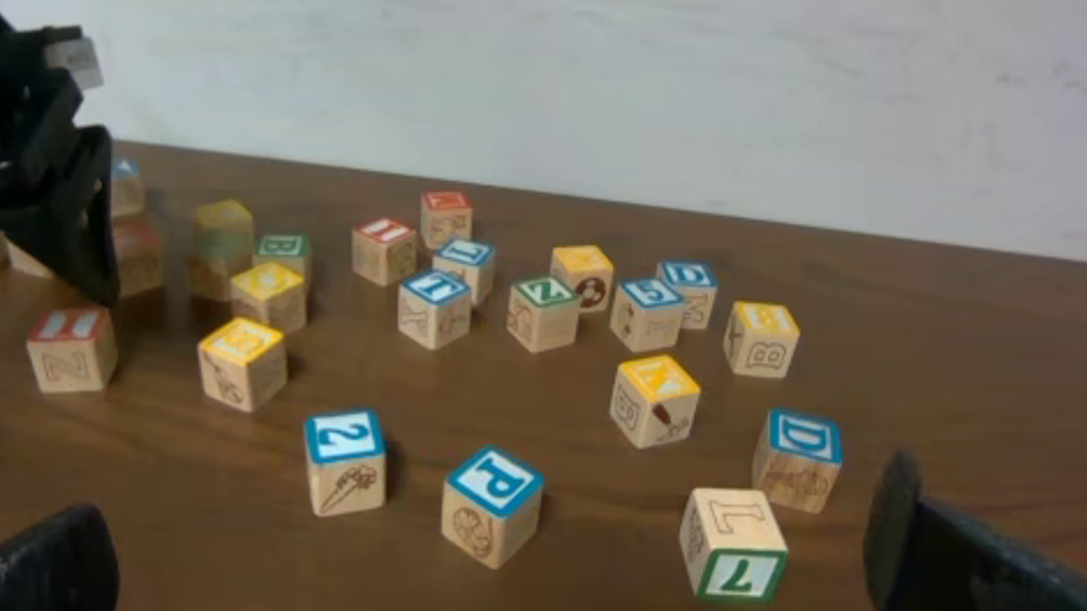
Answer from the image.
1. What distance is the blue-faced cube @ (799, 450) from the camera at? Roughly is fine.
33 centimeters
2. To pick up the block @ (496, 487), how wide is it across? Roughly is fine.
4 centimeters
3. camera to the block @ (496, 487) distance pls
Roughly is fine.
29 centimeters
